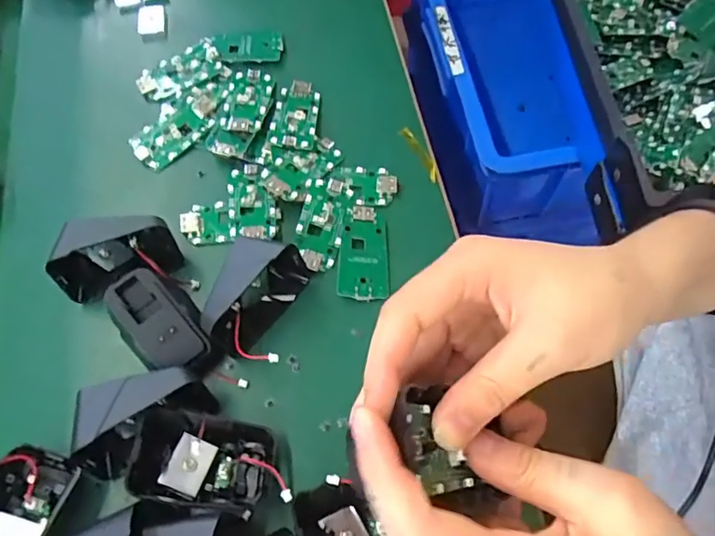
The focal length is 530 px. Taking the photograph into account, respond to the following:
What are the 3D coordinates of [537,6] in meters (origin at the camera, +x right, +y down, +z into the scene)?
(0.259, -0.377, 0.767)

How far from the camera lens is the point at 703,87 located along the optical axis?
471 millimetres

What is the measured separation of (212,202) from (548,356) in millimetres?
247

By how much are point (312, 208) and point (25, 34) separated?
28.5 cm

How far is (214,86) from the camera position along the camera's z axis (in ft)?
1.319

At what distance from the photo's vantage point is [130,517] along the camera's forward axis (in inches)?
9.67

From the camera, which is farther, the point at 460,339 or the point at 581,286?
the point at 460,339

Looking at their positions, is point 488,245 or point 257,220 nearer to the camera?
point 488,245

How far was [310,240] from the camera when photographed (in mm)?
345

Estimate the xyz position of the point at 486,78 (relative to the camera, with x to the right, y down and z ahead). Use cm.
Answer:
(17.4, -25.6, 71.6)

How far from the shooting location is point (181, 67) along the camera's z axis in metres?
0.408

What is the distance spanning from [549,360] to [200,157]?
279mm

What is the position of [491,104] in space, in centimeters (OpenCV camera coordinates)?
(17.8, -21.7, 70.6)

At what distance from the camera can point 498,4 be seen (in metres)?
0.777

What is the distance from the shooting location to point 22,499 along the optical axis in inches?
10.83

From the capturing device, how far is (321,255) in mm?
342

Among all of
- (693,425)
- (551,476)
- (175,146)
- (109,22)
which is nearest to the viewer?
(551,476)

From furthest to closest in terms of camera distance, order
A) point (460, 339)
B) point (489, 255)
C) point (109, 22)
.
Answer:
point (109, 22), point (460, 339), point (489, 255)

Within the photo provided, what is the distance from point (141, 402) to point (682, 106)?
1.620 ft

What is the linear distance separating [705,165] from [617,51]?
0.533ft

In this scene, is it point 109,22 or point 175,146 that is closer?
point 175,146

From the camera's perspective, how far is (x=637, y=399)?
35.4cm

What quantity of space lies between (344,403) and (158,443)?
10.1 centimetres
